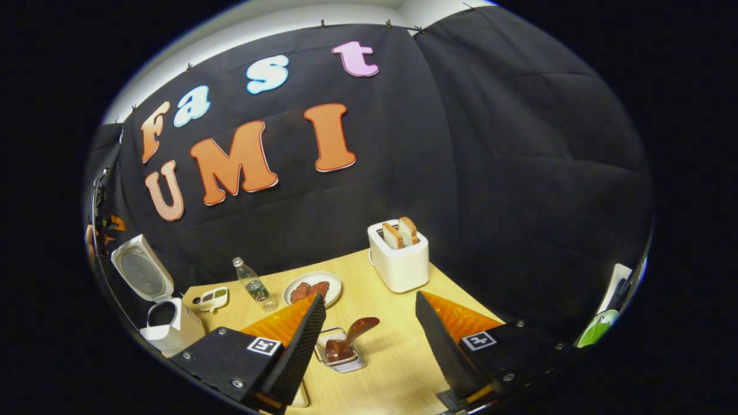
Input: What's the length of the vector from the spot at column 230, row 314 to the spot at column 275, row 229?
[1] 0.29m
[2] 0.72m
[3] 0.46m
Output: [3]
Input: What is the direct line distance between the spot at column 297, row 140 and the spot at column 329, row 118?
[1] 0.04m
[2] 0.17m
[3] 0.08m
Output: [2]
Input: Kindly provide the distance between the spot at column 230, row 287 and the spot at column 223, row 202.
[1] 0.06m
[2] 0.12m
[3] 0.43m
[4] 0.22m
Output: [3]
Input: Could you check if the spot at column 395, row 261 is closer to the camera than 0.64m?
[1] No
[2] Yes
Output: [2]
Input: The spot at column 297, row 140: less than 0.3m from camera?
[1] Yes
[2] No
Output: [2]
Input: How far into the scene is the spot at column 223, row 202, counting from the camera?
[1] 0.32m
[2] 0.66m
[3] 1.38m
[4] 0.15m
Output: [2]
Input: For the spot at column 230, row 314 and the spot at column 329, row 118, which is farther from the camera?
[1] the spot at column 230, row 314
[2] the spot at column 329, row 118
Output: [2]
